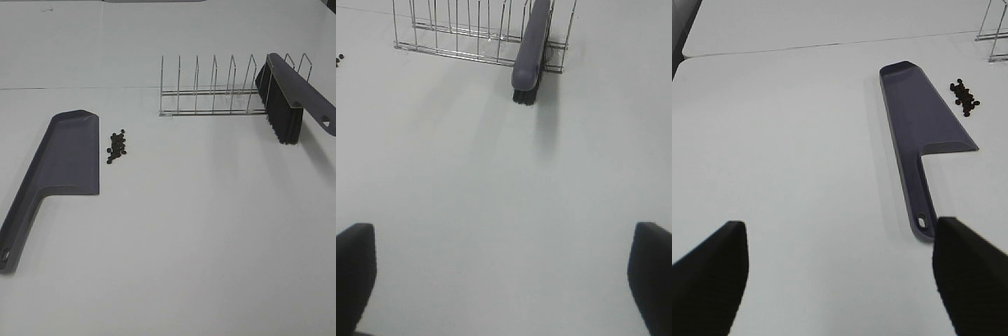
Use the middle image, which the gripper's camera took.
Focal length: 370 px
Looking at this photo, is point x=493, y=112 or point x=480, y=221 farther from where the picture was taken? point x=493, y=112
Quick check: how far is the brush seen at x=531, y=47 from point x=493, y=112? (in cm) Round it. Write numbers in words. eleven centimetres
How far does the camera sit from the brush seen at x=531, y=47? (in cm) Round it. Write numbers in words. forty-eight centimetres
How far from the camera would you say point x=643, y=0 is? (in cm) Round it. Write numbers in words. eighty-four centimetres
In the actual world, point x=643, y=0 is how far from point x=565, y=110? (in cm) Round it. Write numbers in words. forty-six centimetres
